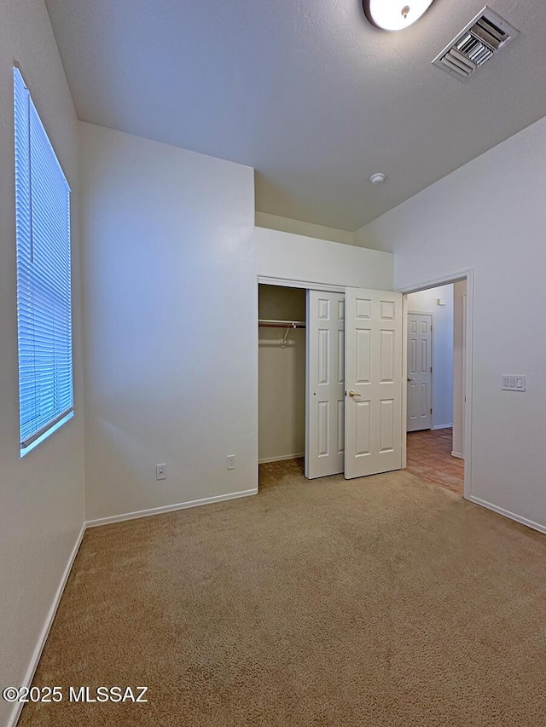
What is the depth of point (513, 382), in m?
2.492
